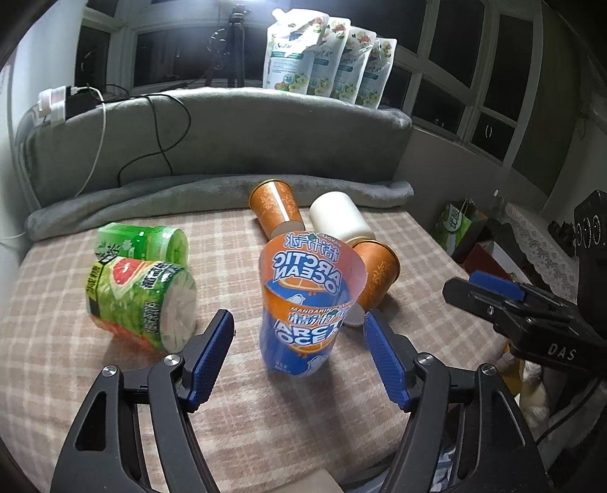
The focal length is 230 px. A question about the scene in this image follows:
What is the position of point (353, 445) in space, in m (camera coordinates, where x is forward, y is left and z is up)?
(0.149, -0.048, -0.170)

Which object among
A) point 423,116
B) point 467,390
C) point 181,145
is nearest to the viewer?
point 467,390

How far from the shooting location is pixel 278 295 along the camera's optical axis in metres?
0.12

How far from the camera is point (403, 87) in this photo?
1.07m

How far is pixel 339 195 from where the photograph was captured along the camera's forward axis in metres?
0.33

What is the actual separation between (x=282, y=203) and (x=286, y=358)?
21.2 cm

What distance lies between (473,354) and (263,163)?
1.494 ft

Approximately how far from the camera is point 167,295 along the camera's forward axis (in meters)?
0.15

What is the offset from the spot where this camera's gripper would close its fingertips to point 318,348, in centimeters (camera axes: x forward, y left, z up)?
(2.1, -1.4, -3.2)

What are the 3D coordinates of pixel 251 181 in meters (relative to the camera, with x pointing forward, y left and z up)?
(0.372, 0.079, 0.118)

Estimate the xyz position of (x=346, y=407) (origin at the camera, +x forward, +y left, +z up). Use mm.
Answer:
(178, -44, -144)

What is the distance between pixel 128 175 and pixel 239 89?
0.785ft

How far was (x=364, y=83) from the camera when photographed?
446 mm

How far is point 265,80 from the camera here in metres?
0.41

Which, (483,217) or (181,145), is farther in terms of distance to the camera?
(483,217)

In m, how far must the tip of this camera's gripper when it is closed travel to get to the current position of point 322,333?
0.02

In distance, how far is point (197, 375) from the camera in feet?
0.22

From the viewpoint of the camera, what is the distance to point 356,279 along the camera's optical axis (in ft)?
0.45

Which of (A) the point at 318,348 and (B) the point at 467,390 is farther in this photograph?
(A) the point at 318,348

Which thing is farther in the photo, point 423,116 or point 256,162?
point 423,116

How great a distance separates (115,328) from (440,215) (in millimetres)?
850

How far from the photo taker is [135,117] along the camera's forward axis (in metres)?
0.25

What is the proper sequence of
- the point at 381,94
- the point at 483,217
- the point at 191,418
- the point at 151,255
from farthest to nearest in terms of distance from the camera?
the point at 483,217, the point at 381,94, the point at 151,255, the point at 191,418

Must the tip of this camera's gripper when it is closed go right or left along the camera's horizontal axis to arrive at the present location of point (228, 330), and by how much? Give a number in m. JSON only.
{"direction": "left", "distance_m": 0.034}

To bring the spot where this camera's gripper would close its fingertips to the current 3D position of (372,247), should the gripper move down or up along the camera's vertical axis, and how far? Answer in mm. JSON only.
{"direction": "up", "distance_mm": 40}

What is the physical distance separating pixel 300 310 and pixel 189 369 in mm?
68

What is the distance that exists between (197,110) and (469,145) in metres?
1.99
